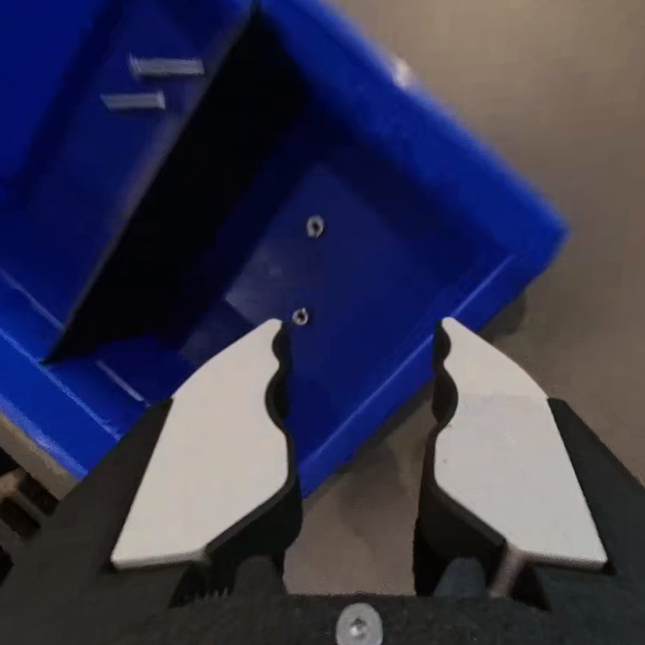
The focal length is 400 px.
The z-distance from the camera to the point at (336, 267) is 9.6 in.
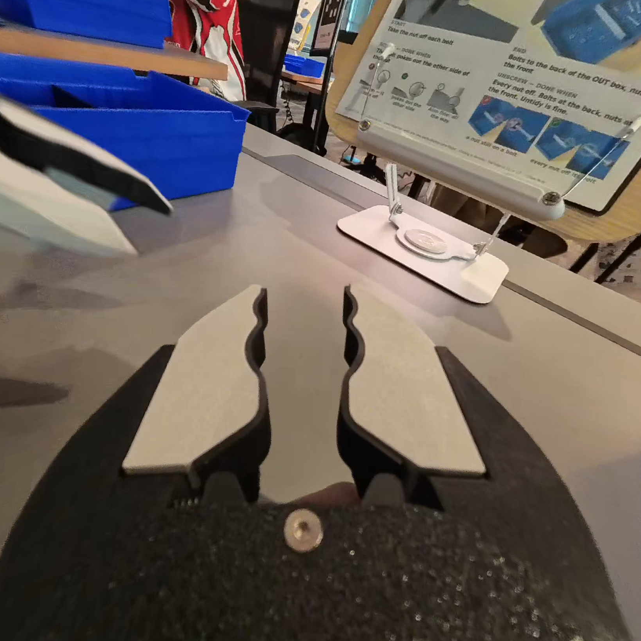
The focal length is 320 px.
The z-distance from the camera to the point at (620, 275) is 73.6 in.
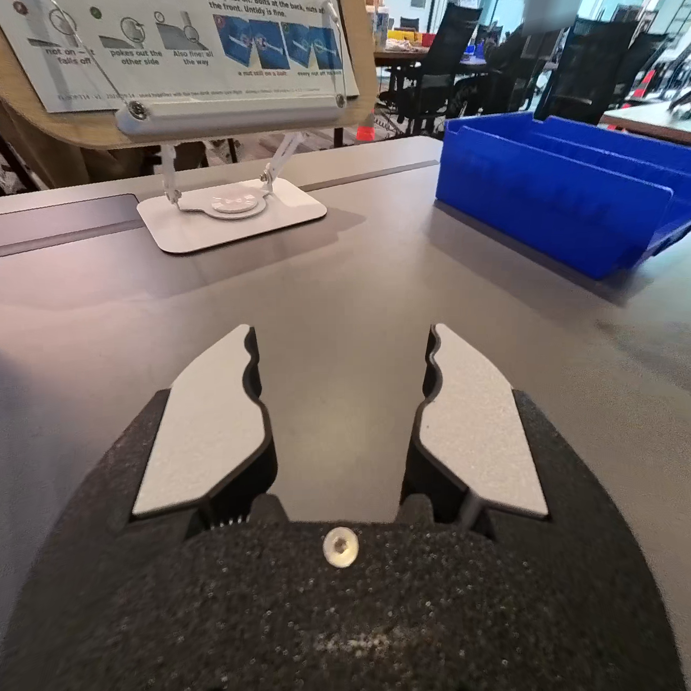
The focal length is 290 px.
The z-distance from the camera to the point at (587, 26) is 62.5 in.
